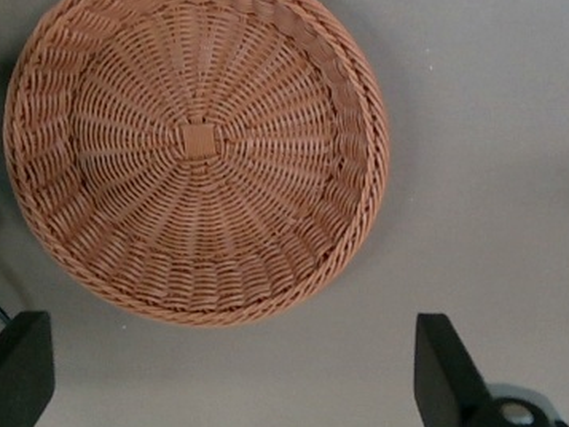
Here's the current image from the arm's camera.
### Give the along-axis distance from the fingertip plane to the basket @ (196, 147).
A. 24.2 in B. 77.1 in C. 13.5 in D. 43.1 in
C

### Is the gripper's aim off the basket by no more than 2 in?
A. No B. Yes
A

